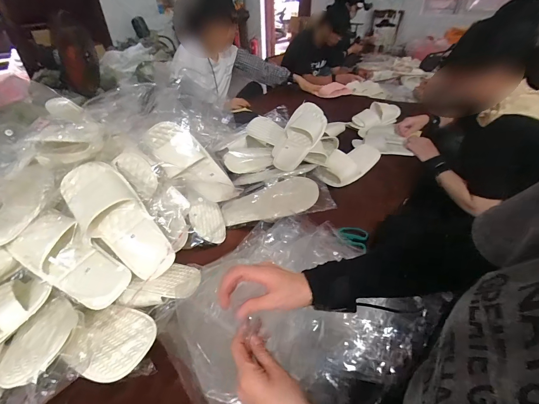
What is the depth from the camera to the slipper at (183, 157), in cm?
67.1
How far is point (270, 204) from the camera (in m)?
0.73
